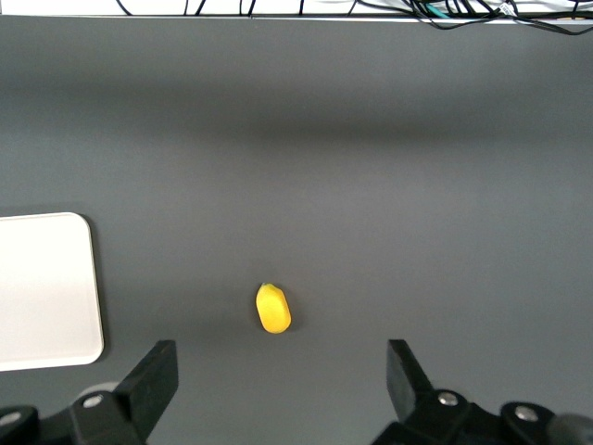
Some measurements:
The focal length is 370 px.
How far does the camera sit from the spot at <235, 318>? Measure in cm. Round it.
62 centimeters
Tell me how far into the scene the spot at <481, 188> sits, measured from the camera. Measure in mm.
594 millimeters
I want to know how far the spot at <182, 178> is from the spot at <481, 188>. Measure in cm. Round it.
48 centimeters
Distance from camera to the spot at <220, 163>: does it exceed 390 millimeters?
yes
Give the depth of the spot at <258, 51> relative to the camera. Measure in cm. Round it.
58 centimeters
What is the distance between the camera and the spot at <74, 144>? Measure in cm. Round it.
59 centimeters
